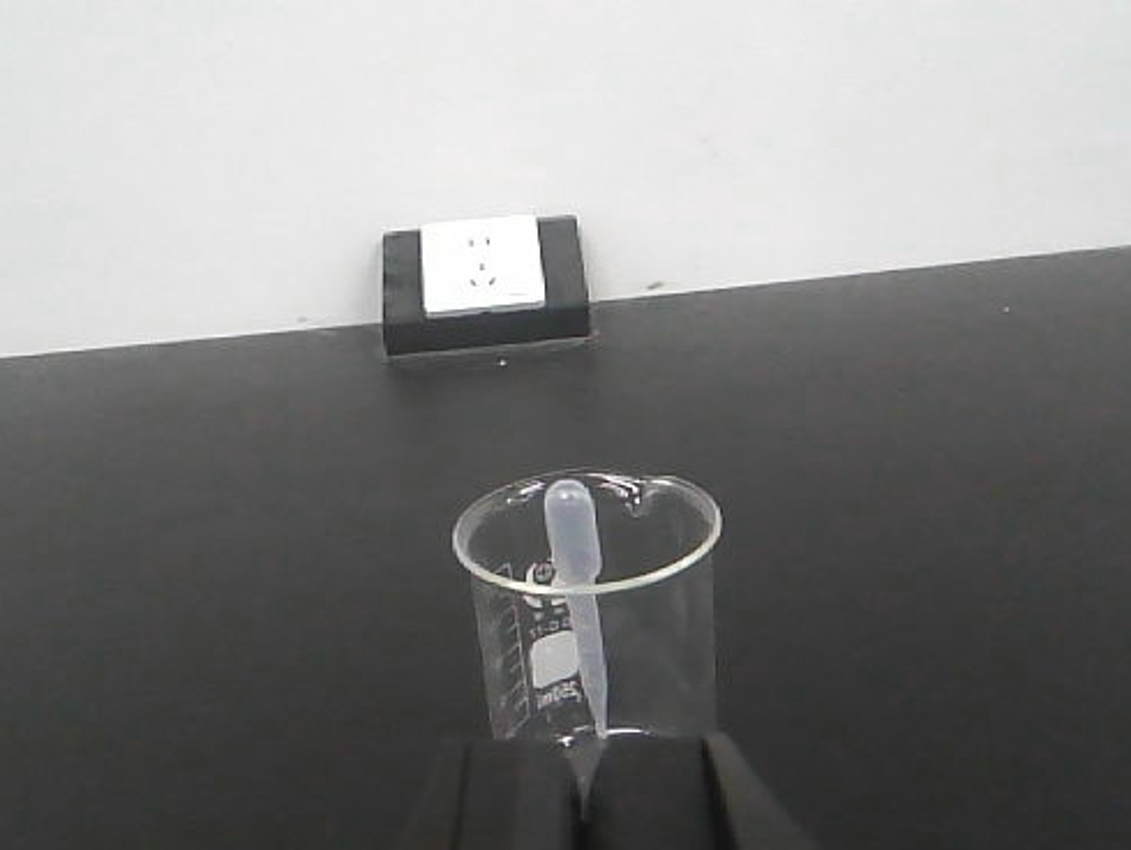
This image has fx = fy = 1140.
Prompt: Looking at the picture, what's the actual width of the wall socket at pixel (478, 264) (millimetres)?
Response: 85 mm

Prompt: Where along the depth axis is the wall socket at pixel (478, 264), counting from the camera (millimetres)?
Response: 808 mm

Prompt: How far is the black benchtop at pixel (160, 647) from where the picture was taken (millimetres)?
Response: 456 mm

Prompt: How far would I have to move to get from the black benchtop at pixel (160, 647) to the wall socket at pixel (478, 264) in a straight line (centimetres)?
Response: 43.2 cm

